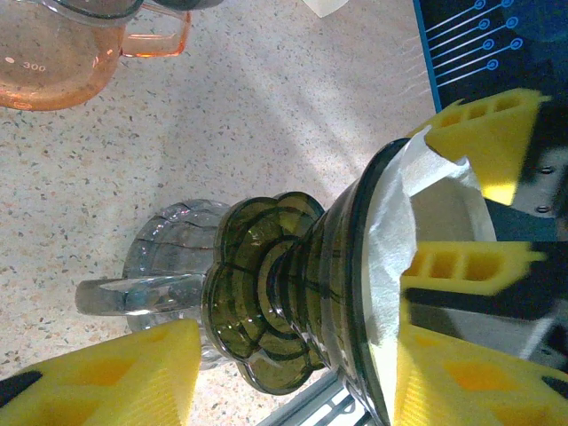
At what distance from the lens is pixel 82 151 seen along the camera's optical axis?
0.675ft

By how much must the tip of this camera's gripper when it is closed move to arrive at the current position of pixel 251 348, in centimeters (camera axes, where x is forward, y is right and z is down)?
(5.5, -1.5, 2.4)

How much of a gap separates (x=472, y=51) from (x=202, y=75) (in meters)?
0.564

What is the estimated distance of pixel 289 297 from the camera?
13.9cm

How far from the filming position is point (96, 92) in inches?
8.41

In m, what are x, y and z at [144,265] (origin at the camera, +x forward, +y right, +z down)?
(0.192, -0.078, 0.030)

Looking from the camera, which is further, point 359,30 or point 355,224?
point 359,30

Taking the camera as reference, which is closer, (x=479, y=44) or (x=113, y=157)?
(x=113, y=157)

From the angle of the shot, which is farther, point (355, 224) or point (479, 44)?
point (479, 44)

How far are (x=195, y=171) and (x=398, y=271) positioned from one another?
20.0cm

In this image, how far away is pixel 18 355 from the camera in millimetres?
171

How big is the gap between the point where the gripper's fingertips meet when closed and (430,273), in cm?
5.3

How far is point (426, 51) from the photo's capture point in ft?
2.164

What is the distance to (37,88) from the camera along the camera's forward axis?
0.188m

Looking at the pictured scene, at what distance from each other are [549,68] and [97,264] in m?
0.689

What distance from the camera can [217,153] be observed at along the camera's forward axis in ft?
0.902

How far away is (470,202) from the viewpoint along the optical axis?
0.491 feet

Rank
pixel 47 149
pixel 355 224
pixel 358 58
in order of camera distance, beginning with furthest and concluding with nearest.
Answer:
pixel 358 58, pixel 47 149, pixel 355 224

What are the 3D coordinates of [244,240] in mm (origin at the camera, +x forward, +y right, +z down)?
(156, -18, 12)

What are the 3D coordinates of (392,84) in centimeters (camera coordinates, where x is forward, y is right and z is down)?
(51.5, 16.3, -19.1)

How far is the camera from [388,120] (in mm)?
488

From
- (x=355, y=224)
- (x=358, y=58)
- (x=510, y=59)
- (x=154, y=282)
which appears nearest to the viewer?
(x=355, y=224)

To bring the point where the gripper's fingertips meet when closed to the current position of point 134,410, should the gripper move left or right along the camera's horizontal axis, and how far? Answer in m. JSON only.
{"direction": "left", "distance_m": 0.026}

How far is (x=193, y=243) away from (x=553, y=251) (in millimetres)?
150

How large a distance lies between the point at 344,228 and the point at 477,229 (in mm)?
91

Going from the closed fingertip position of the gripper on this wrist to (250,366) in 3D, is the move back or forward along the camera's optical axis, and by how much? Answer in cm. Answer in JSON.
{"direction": "forward", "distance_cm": 5.2}

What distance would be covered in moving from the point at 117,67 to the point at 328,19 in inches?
11.34
